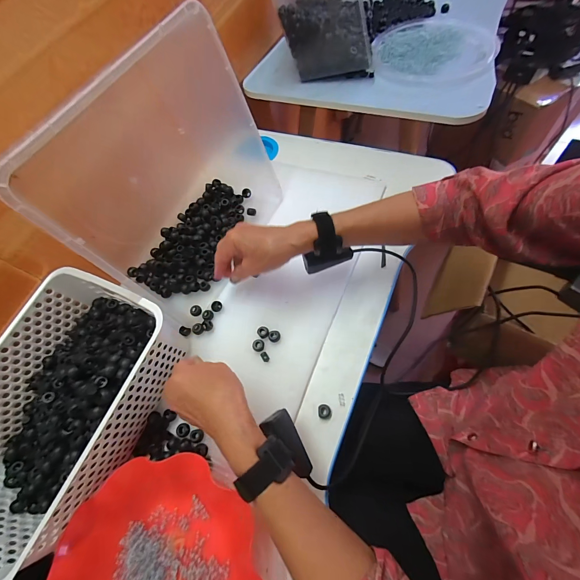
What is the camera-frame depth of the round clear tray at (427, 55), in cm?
60.0
